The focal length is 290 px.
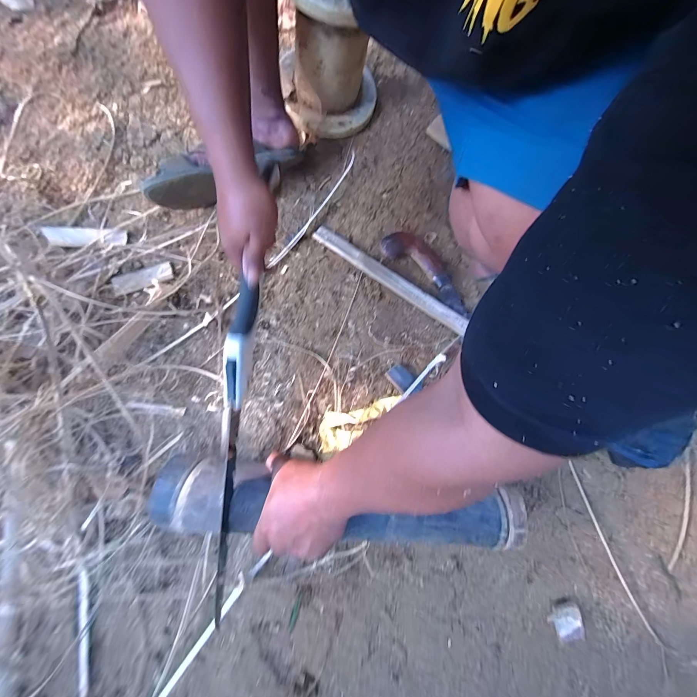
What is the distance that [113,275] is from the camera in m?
0.506

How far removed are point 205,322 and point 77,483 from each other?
0.935ft

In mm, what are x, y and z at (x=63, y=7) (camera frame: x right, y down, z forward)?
(-695, -831, 718)

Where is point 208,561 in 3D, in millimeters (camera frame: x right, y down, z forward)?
(-195, 297, 411)

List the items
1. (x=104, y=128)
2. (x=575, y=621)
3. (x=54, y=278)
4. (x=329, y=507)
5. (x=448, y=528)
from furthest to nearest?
(x=104, y=128) > (x=54, y=278) > (x=575, y=621) > (x=448, y=528) > (x=329, y=507)

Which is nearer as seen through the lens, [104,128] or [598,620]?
[598,620]

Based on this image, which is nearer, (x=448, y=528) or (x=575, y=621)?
(x=448, y=528)

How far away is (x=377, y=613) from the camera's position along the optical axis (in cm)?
41.3

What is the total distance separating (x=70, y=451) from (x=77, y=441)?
0.016 metres

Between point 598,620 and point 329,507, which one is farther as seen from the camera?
point 598,620

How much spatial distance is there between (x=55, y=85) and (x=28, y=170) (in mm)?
221

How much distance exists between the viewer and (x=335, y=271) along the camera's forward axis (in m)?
0.540

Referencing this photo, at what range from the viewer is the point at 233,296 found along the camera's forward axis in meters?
0.518

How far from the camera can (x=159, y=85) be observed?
0.602 metres

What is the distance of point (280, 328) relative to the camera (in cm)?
50.9

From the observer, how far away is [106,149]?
1.852ft

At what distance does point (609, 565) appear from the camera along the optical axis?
1.404 feet

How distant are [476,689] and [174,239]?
0.820 metres

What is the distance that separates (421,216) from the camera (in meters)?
0.574

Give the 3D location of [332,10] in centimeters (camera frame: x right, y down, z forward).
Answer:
(-2.2, -46.2, 40.2)

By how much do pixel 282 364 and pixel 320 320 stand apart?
0.324ft

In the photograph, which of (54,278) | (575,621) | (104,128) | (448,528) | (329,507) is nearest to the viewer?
(329,507)

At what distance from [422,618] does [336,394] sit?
332 millimetres
